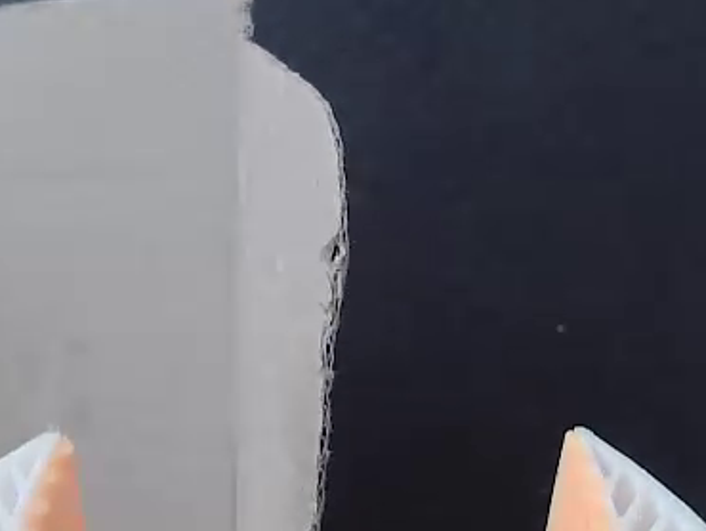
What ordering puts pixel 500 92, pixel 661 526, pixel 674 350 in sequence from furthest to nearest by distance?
pixel 500 92 → pixel 674 350 → pixel 661 526

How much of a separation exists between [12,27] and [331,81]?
0.132m

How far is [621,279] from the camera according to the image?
28.7 cm

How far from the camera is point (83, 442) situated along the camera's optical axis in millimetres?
209

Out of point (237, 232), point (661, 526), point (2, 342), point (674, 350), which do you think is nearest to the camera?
point (661, 526)

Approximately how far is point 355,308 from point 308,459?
0.182 metres

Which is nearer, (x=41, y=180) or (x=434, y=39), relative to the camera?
(x=41, y=180)

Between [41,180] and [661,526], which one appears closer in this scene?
[661,526]

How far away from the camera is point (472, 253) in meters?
0.300

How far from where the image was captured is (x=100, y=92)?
20.5cm

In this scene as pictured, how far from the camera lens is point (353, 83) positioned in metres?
0.322

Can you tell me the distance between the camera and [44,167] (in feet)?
0.686

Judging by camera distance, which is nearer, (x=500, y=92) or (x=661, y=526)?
(x=661, y=526)

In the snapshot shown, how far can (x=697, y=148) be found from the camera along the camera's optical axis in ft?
0.948

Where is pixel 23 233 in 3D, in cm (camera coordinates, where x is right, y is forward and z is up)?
(-6.8, 21.1, 0.7)

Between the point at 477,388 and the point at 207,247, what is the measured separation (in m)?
0.118

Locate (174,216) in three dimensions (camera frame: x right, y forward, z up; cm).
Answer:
(-3.4, 20.0, 0.9)

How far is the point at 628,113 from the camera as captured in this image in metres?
0.297

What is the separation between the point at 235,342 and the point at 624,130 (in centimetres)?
15.4

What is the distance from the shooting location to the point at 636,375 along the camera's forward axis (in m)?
0.280

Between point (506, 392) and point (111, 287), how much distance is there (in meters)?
0.127

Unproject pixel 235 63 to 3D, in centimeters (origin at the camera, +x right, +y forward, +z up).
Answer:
(-2.2, 19.5, 3.8)

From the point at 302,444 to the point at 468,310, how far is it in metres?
0.175
